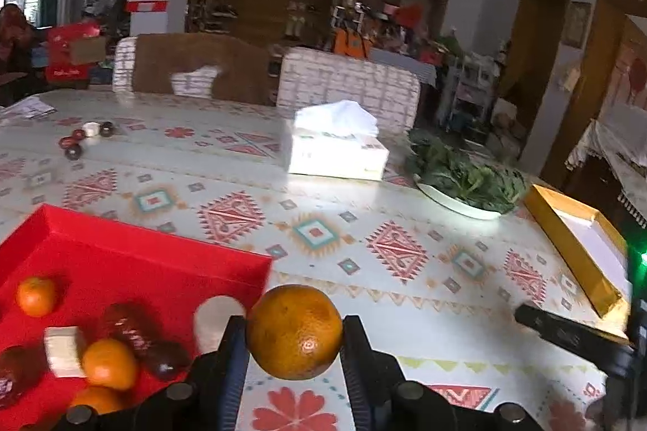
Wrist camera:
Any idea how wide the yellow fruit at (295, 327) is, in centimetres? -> Best guess: 3.1 centimetres.
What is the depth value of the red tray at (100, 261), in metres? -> About 0.268 metres from the camera.
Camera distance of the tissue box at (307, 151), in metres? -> 0.436 metres or so.
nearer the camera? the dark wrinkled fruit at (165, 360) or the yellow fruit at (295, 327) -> Should be the yellow fruit.
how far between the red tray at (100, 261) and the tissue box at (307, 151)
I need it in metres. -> roughly 0.285 metres
